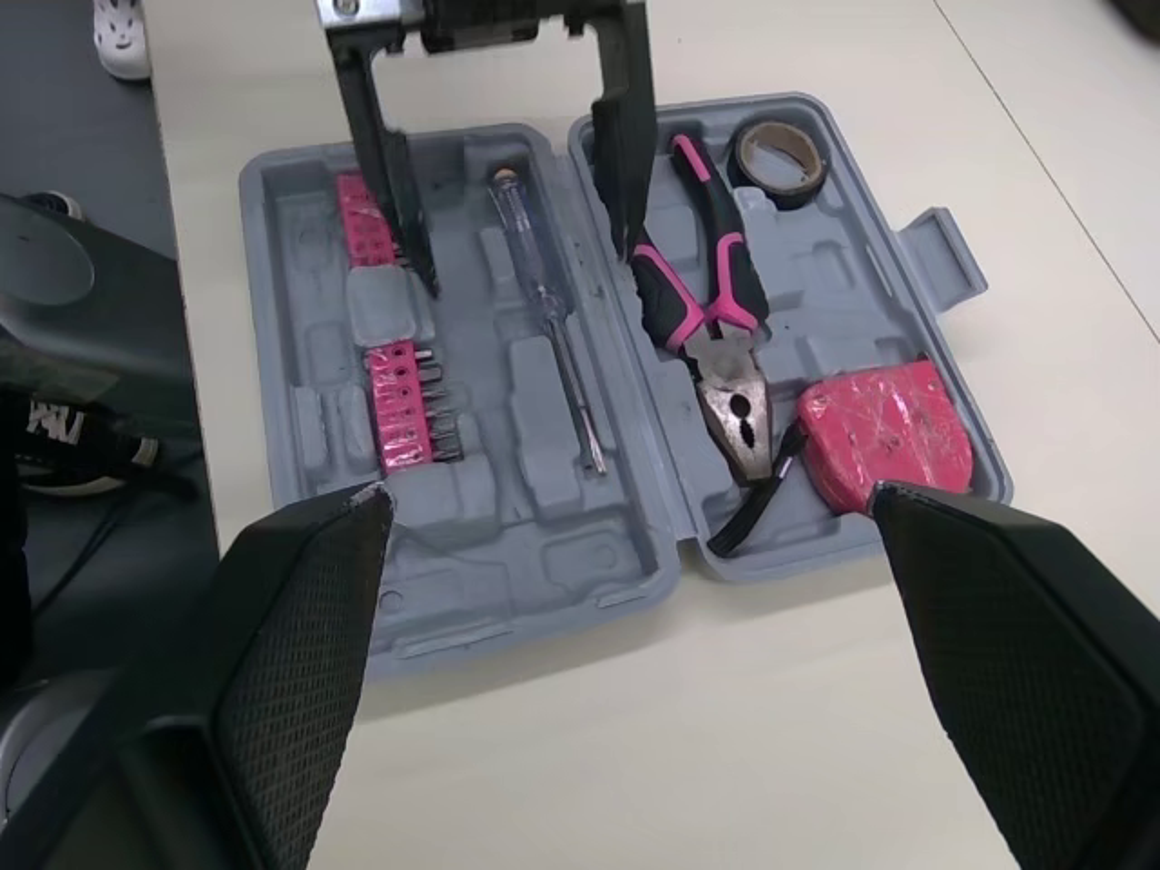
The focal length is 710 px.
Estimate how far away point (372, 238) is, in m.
0.261
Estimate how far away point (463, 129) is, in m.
0.280
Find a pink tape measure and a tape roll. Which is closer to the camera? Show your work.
Pink tape measure: pixel (892, 435), depth ≈ 25.0 cm
Tape roll: pixel (785, 156), depth ≈ 31.4 cm
Comparison: 25.0 < 31.4
Answer: pink tape measure
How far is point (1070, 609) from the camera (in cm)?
6.3
